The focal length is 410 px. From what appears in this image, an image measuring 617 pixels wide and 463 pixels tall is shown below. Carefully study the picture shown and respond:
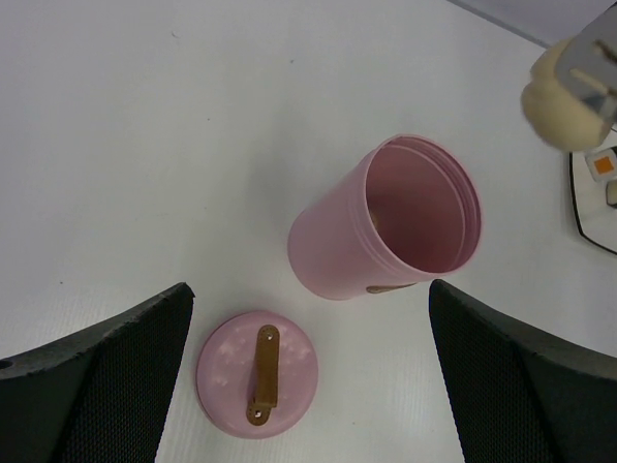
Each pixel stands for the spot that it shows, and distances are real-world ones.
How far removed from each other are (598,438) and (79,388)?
0.297 feet

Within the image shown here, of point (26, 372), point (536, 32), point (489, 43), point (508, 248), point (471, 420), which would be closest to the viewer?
point (26, 372)

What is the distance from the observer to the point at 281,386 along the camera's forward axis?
34.9cm

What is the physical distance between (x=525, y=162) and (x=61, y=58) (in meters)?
0.570

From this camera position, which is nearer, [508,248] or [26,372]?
[26,372]

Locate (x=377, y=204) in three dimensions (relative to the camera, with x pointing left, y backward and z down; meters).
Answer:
(-0.068, -0.396, -0.027)

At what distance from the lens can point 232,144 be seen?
413 millimetres

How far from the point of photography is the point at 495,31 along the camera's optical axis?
0.618m

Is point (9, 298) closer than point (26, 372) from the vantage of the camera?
No

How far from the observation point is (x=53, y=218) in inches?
13.31

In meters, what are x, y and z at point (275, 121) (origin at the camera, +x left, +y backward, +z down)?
(0.036, -0.438, -0.118)

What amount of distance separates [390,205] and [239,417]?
0.230 m

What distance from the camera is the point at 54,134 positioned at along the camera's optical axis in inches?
13.98

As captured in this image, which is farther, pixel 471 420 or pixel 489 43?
pixel 489 43

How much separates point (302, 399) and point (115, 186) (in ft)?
0.831

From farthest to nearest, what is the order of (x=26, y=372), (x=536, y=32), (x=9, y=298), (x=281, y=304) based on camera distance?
(x=536, y=32)
(x=281, y=304)
(x=9, y=298)
(x=26, y=372)

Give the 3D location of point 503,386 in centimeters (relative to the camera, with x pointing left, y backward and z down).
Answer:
(-4.4, -8.9, 3.5)

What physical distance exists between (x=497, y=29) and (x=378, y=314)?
1.620ft

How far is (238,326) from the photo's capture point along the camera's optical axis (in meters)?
0.351

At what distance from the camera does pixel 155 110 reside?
0.393m

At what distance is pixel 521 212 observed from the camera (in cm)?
53.8

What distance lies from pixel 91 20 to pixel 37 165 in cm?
15.8

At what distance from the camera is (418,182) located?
341 millimetres
